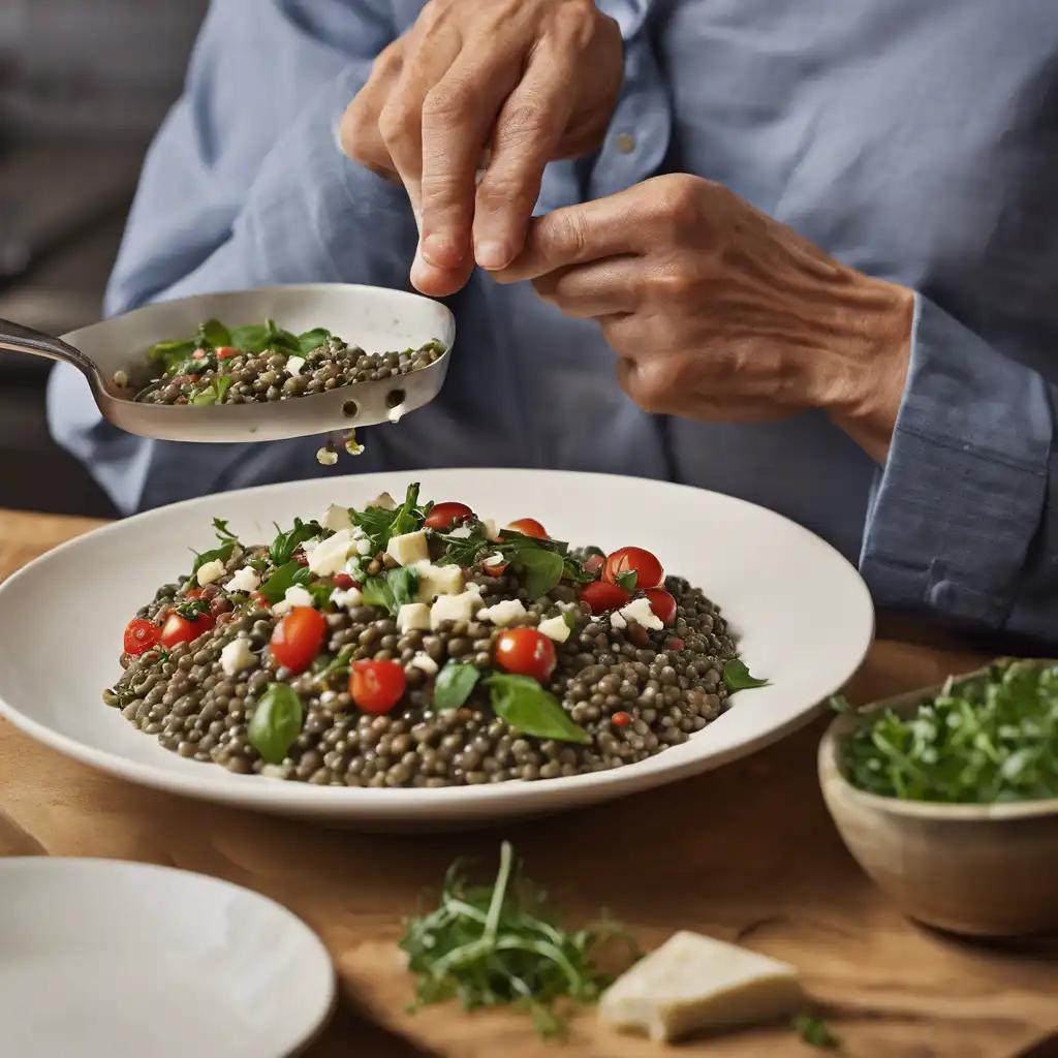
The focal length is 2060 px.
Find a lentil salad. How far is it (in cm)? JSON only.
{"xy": [422, 654], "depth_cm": 67.1}
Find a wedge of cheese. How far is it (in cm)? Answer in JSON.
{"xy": [701, 989], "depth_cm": 56.4}
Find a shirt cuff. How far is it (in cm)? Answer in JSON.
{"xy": [959, 478], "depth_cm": 83.0}
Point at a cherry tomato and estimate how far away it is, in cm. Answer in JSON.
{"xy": [526, 653], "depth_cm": 66.6}
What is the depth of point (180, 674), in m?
0.71
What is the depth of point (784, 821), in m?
0.67
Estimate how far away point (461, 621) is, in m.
0.68
